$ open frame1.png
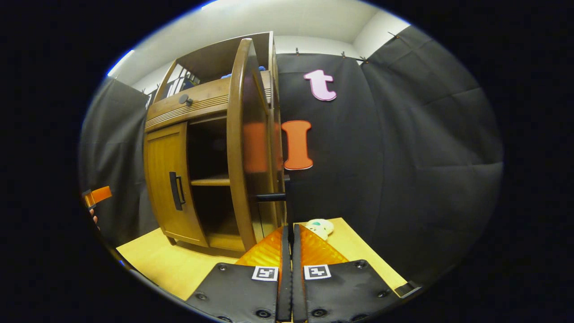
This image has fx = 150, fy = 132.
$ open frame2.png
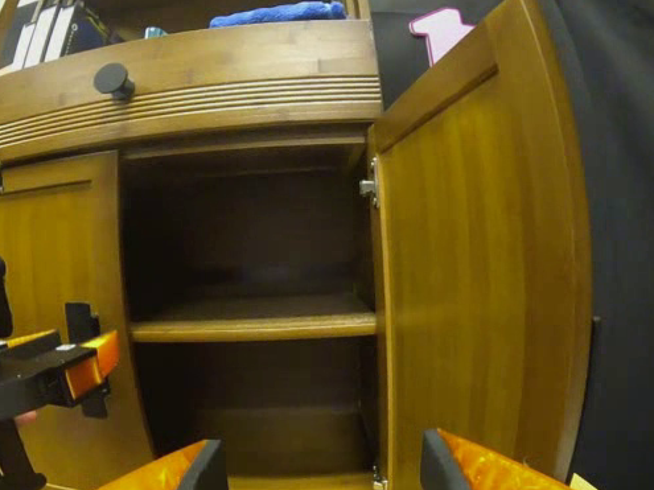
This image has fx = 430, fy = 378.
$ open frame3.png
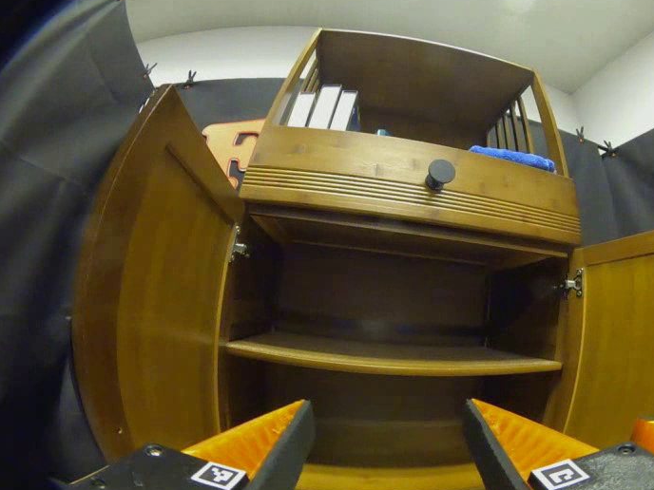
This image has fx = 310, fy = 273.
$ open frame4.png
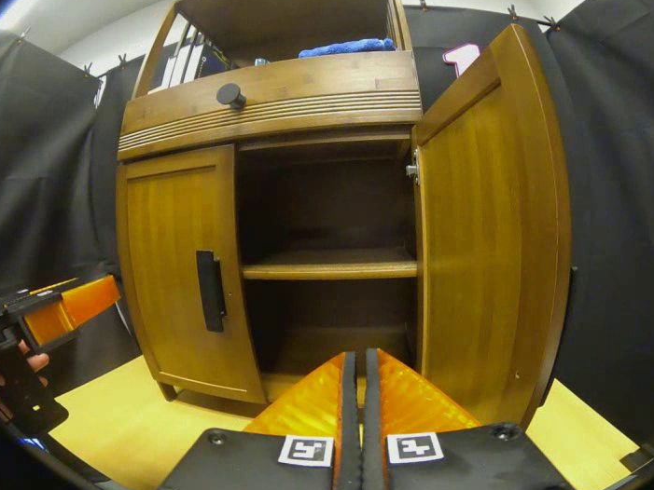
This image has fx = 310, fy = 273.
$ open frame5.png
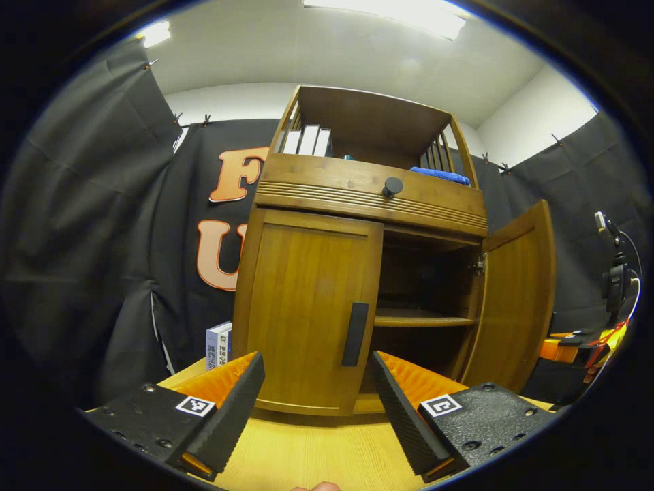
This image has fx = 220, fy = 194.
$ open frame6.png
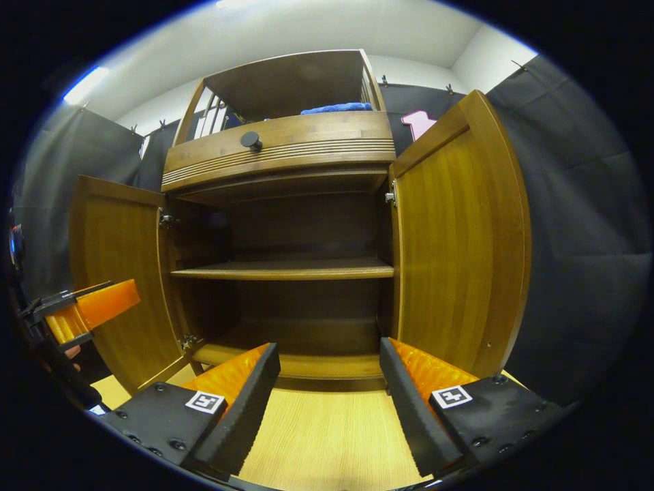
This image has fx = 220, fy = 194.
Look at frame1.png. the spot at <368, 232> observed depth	90 centimetres
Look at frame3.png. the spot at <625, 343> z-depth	22 centimetres
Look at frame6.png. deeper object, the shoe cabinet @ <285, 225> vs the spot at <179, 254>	the shoe cabinet @ <285, 225>
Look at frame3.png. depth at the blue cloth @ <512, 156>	46 centimetres
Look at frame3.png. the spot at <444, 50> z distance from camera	59 centimetres
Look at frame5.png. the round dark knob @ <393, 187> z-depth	41 centimetres
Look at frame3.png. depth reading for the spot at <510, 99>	67 centimetres
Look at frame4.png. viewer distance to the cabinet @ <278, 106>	43 centimetres
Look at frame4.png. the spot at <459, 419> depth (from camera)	8 centimetres
